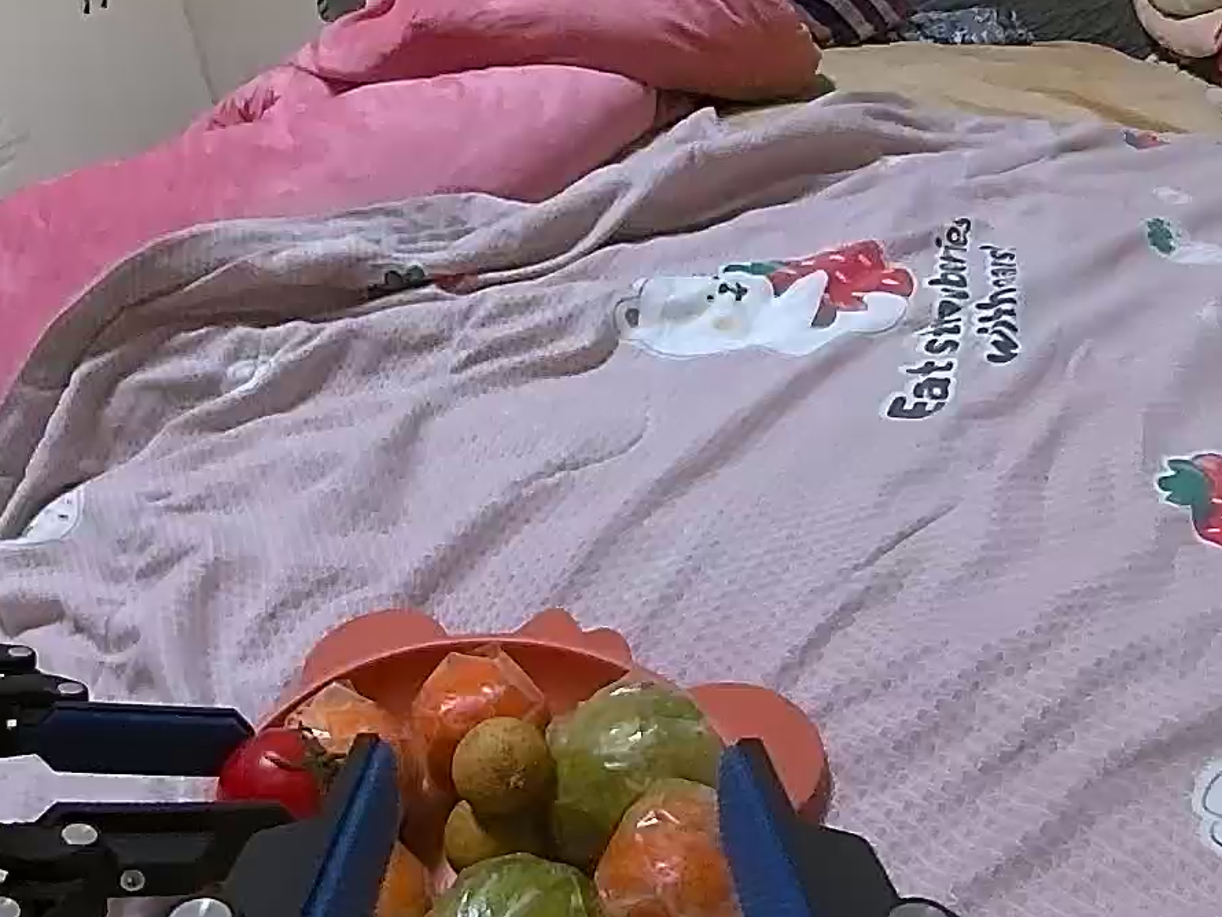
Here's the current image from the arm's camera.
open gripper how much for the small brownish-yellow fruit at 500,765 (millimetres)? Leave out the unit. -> 24
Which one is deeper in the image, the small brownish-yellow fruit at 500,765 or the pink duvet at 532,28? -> pink duvet
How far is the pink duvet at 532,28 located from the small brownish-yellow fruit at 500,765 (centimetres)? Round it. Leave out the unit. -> 81
